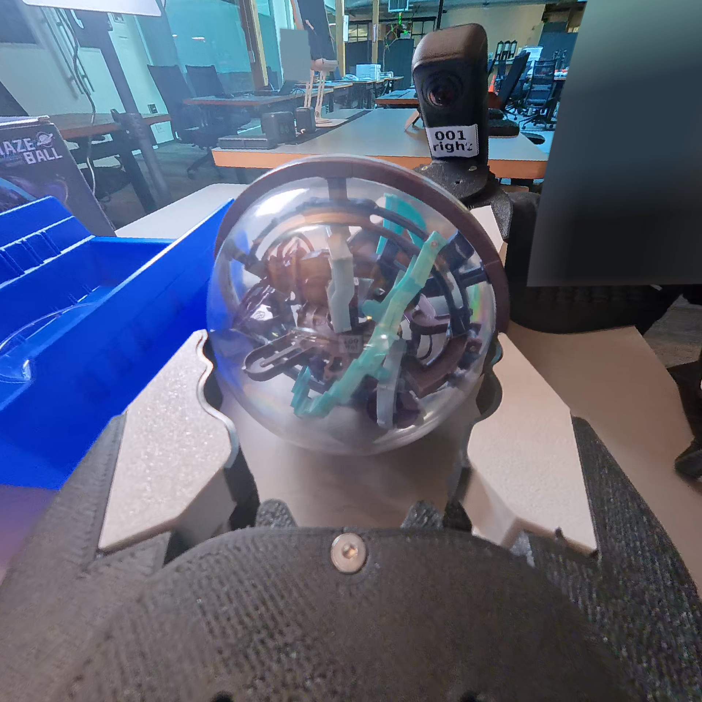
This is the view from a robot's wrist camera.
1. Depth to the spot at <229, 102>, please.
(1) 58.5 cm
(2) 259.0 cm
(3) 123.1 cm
(2)
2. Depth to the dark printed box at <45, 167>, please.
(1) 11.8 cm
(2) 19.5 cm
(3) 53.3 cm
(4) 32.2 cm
(4)
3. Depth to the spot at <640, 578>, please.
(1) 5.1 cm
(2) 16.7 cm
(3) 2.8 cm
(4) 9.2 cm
(1)
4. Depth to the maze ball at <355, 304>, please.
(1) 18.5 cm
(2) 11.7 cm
(2)
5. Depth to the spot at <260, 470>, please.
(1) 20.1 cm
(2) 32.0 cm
(1)
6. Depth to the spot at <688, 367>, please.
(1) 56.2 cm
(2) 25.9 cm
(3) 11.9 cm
(2)
